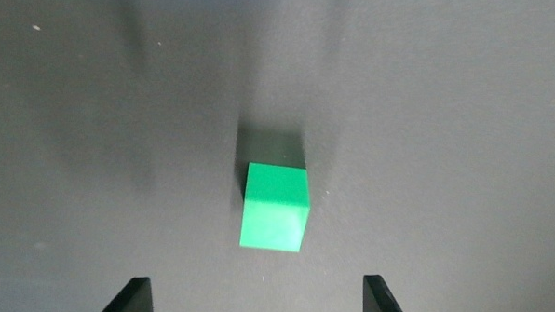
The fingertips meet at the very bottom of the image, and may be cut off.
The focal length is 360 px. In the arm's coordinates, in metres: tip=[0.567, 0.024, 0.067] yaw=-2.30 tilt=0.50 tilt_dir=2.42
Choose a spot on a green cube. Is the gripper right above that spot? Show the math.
Green cube: at (277, 192)
Spot straight below the gripper: (261, 237)
Gap right in the image ≈ 0.009 m
Gap up in the image ≈ 0.023 m
Image right, in the arm's axes = (cos(yaw), sin(yaw)) = (cos(-2.30), sin(-2.30)) = (-0.666, -0.746)
Image up, in the arm's axes = (-sin(yaw), cos(yaw)) = (0.746, -0.666)
Move = gap right × image right + gap up × image up = 0.009 × (-0.666, -0.746) + 0.023 × (0.746, -0.666) = (0.011, -0.022) m
Goal = tip + move = (0.567, 0.024) + (0.011, -0.022) = (0.578, 0.002) m
Distance to move = √(0.011² + (-0.022)²) = 0.025 m
Lined up (within 0.02 m)? 0.025 ≥ 0.02, so no
